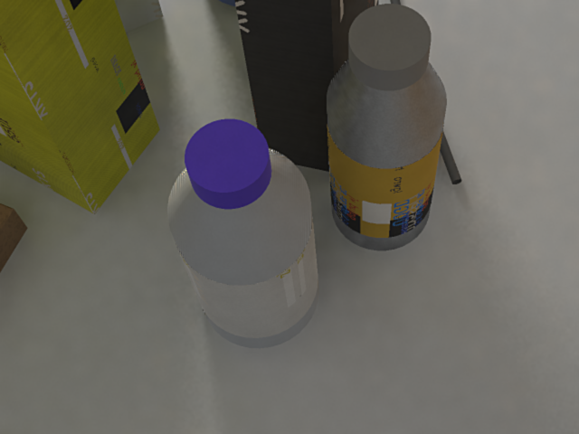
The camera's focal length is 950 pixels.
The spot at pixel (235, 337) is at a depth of 43.3 cm.
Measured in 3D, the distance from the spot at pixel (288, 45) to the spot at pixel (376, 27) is 5.3 cm.
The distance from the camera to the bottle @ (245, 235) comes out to 35.1 cm.
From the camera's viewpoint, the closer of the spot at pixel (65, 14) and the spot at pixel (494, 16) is the spot at pixel (65, 14).
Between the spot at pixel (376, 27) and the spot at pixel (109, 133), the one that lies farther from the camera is the spot at pixel (109, 133).
